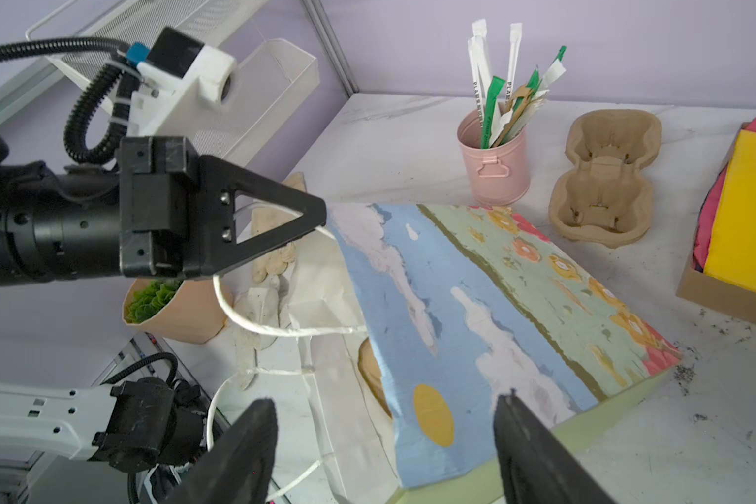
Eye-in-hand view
Looking through the wrist camera, on which side of the gripper would you find the pink cup: right or left?
right
Suppose someone pokes the box @ x=713, y=290 so it slides right in the picture; does it go away from the centre or toward the centre of the frame?
away from the centre
